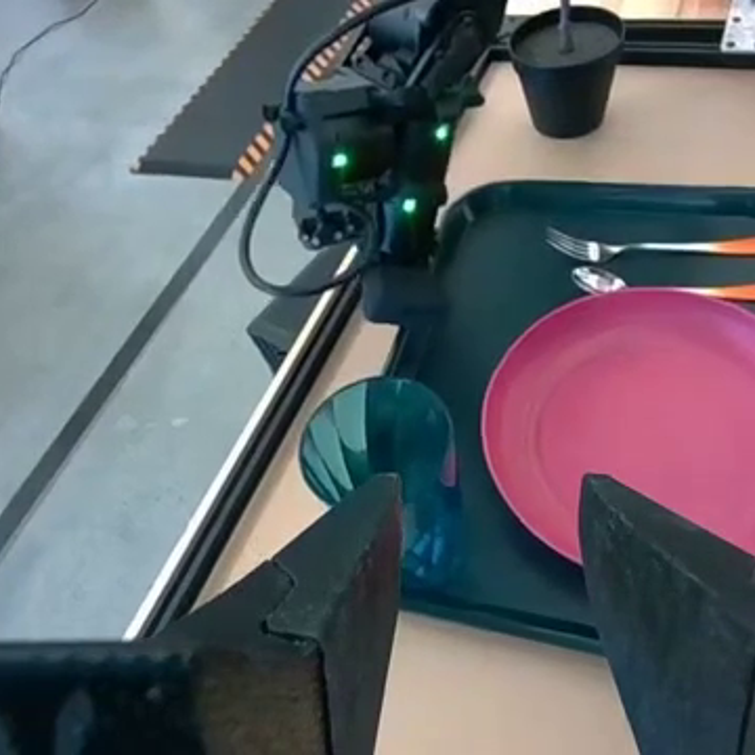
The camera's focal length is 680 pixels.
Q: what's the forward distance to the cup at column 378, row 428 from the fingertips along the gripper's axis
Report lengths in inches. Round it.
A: 12 inches.
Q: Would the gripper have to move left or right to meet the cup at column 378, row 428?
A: I'm going with left.
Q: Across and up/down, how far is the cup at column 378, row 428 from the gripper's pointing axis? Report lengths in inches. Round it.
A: You'd move 2 inches left and 5 inches down.
